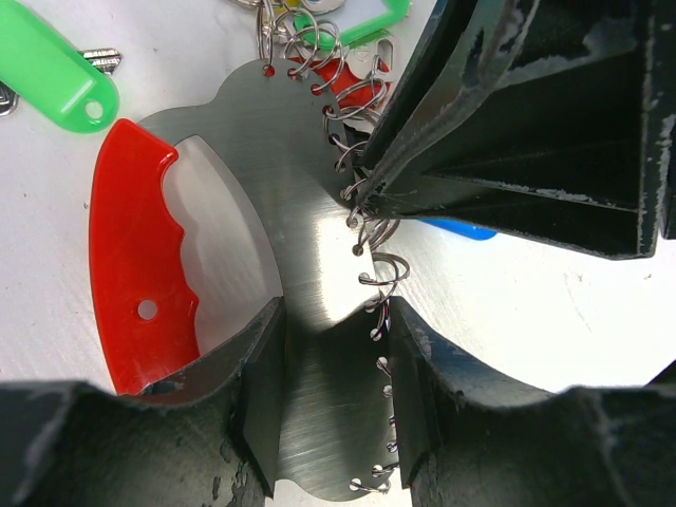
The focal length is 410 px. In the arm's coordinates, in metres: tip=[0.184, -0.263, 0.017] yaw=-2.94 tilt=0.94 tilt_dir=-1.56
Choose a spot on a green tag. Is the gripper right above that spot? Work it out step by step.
Green tag: at (43, 68)
Going straight down, the gripper lands at: (337, 305)
Gap right in the picture ≈ -0.095 m
Gap up in the picture ≈ 0.076 m
Picture right, in the arm's axes = (cos(yaw), sin(yaw)) = (cos(-2.94), sin(-2.94)) = (-0.980, -0.200)
Picture up, in the arm's axes = (-sin(yaw), cos(yaw)) = (0.200, -0.980)
Move = gap right · picture right + gap up · picture up = -0.095 · (-0.980, -0.200) + 0.076 · (0.200, -0.980) = (0.108, -0.055) m
Target = tip + move = (0.184, -0.263) + (0.108, -0.055) = (0.292, -0.318) m
Length of the move = √(0.108² + (-0.055)²) = 0.121 m
Lined up (within 0.02 m)? 0.121 ≥ 0.02, so no
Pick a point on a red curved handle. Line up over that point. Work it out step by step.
Red curved handle: at (134, 235)
Going straight down, the gripper lands at: (337, 305)
Gap right in the picture ≈ -0.067 m
Gap up in the picture ≈ 0.025 m
Picture right, in the arm's axes = (cos(yaw), sin(yaw)) = (cos(-2.94), sin(-2.94)) = (-0.980, -0.200)
Picture up, in the arm's axes = (-sin(yaw), cos(yaw)) = (0.200, -0.980)
Move = gap right · picture right + gap up · picture up = -0.067 · (-0.980, -0.200) + 0.025 · (0.200, -0.980) = (0.071, -0.011) m
Target = tip + move = (0.184, -0.263) + (0.071, -0.011) = (0.255, -0.274) m
Length of the move = √(0.071² + (-0.011)²) = 0.072 m
Lined up already (within 0.02 m)? 0.072 ≥ 0.02, so no
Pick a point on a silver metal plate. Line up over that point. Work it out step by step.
Silver metal plate: at (261, 124)
Going straight down, the gripper lands at: (337, 305)
Gap right in the picture ≈ -0.028 m
Gap up in the picture ≈ 0.064 m
Picture right, in the arm's axes = (cos(yaw), sin(yaw)) = (cos(-2.94), sin(-2.94)) = (-0.980, -0.200)
Picture up, in the arm's axes = (-sin(yaw), cos(yaw)) = (0.200, -0.980)
Move = gap right · picture right + gap up · picture up = -0.028 · (-0.980, -0.200) + 0.064 · (0.200, -0.980) = (0.040, -0.057) m
Target = tip + move = (0.184, -0.263) + (0.040, -0.057) = (0.224, -0.320) m
Length of the move = √(0.040² + (-0.057)²) = 0.070 m
Lined up already (within 0.02 m)? 0.070 ≥ 0.02, so no
